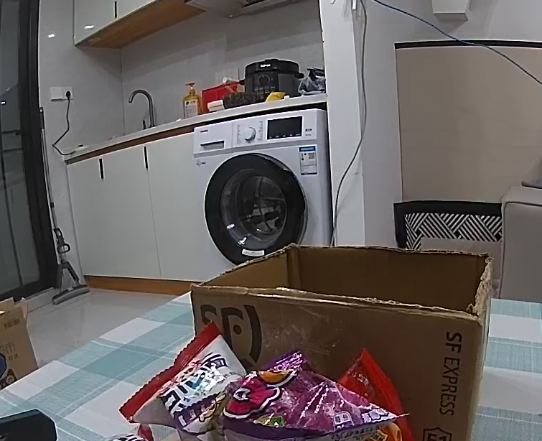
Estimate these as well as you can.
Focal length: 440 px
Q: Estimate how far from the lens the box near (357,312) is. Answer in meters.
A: 0.25 m.
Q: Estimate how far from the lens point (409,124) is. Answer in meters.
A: 2.38 m.
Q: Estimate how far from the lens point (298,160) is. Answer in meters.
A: 1.96 m.
